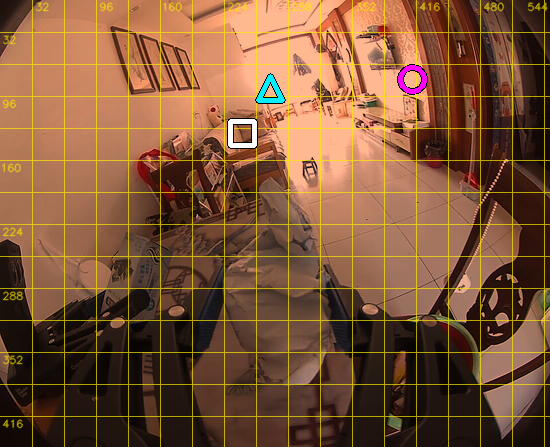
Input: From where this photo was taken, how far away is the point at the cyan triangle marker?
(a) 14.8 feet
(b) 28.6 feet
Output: a
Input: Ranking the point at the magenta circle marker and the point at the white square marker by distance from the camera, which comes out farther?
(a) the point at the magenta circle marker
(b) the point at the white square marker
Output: b
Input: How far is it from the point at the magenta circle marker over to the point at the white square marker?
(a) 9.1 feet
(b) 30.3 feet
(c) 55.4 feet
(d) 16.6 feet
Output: a
